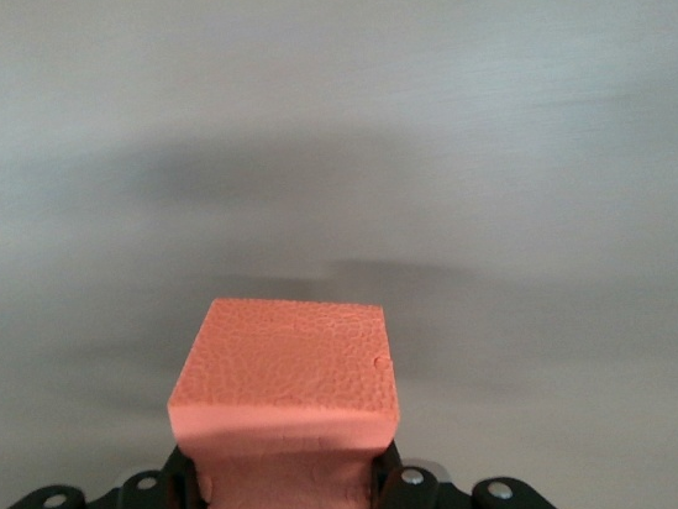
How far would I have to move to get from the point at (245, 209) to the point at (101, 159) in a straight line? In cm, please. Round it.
About 7 centimetres
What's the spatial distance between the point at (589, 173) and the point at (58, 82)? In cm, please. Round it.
About 24 centimetres
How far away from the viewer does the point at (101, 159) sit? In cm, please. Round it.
About 22 centimetres
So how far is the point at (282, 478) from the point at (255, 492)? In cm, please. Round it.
About 1 centimetre
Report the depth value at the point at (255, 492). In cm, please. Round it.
About 13 centimetres
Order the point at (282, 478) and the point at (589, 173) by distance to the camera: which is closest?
The point at (282, 478)
